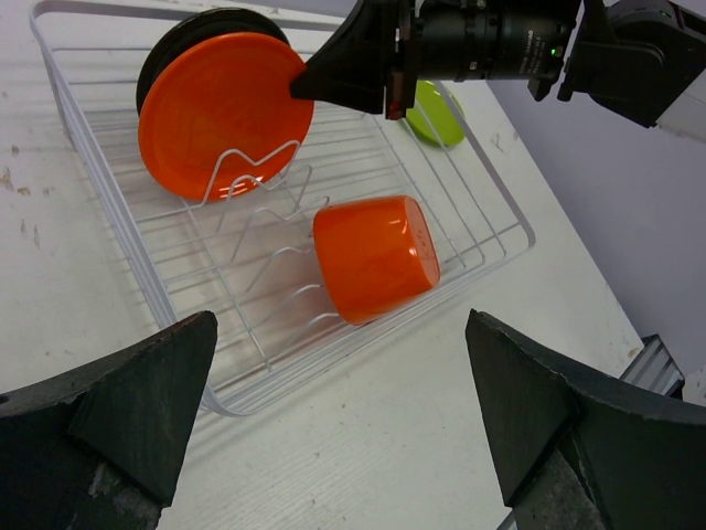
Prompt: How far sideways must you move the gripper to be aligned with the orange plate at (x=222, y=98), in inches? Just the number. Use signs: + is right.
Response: -3.8

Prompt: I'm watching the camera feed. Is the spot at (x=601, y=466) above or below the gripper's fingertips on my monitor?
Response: below

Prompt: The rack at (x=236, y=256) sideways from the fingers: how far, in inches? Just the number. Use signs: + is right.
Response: -4.3

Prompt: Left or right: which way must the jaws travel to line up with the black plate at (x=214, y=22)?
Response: left

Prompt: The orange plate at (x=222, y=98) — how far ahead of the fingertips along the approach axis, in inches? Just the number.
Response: 9.4

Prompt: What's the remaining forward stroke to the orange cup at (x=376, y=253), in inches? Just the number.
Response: 6.1

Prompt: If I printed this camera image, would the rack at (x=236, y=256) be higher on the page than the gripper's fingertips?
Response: yes

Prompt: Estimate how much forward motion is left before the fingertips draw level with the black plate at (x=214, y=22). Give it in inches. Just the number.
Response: 10.7

